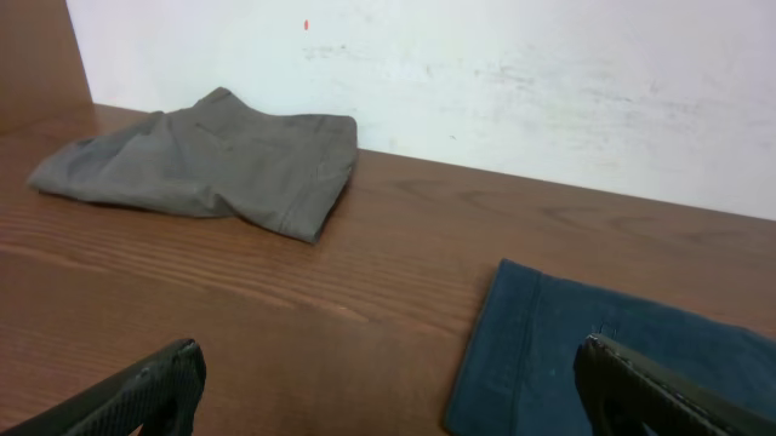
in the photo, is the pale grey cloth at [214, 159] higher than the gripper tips Yes.
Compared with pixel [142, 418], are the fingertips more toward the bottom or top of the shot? The fingertips are closer to the top edge than pixel [142, 418].
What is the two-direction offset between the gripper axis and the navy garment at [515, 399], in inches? To center the navy garment at [515, 399] on the tool axis, the gripper moves 3.4 inches to the right and 6.2 inches down.
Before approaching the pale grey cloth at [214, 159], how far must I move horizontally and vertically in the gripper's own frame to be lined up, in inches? It's 8.2 inches to the left and 2.7 inches down.
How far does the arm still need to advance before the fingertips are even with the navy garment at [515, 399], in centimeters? Approx. 11.7 centimeters.
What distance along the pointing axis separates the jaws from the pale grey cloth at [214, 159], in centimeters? Around 37.7 centimeters forward.
